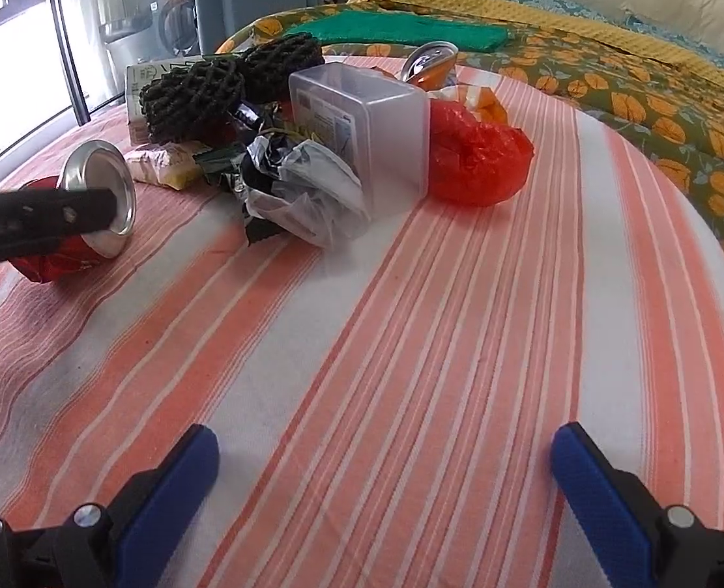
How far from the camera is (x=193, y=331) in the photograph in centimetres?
14.4

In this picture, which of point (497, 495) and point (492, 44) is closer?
point (497, 495)

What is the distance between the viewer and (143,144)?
0.230 meters

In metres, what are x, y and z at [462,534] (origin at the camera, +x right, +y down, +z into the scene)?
(0.026, 0.063, 0.089)

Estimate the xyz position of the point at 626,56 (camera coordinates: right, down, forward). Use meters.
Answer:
(0.602, -0.572, 0.662)

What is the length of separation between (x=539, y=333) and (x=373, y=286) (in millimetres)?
66

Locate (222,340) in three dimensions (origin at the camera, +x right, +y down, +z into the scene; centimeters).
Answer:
(-5.1, 1.7, 14.0)

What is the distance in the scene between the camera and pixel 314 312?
14.8cm

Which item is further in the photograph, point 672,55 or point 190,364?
point 672,55

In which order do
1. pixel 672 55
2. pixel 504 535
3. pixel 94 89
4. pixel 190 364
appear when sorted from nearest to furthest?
pixel 504 535, pixel 190 364, pixel 672 55, pixel 94 89

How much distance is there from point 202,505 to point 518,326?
0.122 meters

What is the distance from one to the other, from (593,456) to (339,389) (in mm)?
78

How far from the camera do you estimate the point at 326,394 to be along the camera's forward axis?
0.123 meters

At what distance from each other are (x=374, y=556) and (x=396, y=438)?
0.036 meters

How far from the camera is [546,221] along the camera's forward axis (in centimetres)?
18.8

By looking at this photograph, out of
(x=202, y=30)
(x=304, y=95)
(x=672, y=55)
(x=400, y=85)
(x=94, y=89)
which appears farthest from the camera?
(x=94, y=89)

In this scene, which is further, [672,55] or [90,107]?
[90,107]

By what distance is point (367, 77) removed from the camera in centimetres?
17.4

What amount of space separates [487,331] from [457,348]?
14mm

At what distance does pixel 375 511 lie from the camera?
0.096 meters

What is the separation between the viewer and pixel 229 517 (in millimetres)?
94

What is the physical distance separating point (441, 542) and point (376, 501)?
0.069ft

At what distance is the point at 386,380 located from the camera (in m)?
0.126
